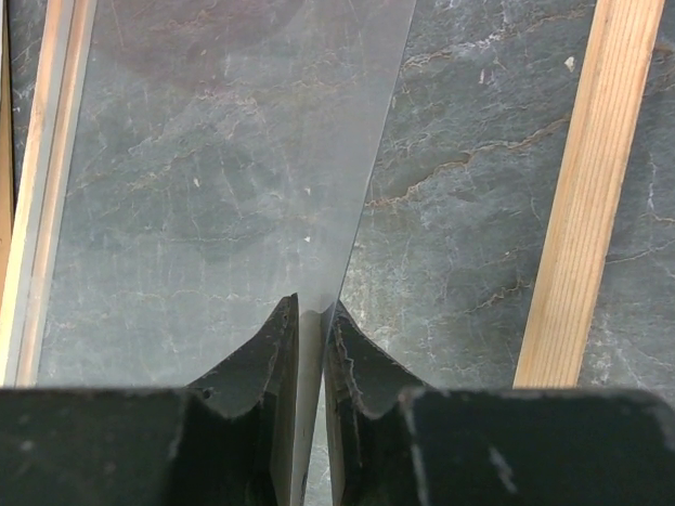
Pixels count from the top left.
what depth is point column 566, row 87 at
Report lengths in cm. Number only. 18.9
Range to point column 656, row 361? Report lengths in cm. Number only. 17.4
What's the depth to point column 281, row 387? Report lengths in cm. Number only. 9.1
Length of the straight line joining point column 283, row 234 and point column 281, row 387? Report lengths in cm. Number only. 15.4
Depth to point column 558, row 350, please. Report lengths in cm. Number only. 17.2
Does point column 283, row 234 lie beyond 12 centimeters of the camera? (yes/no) Yes.
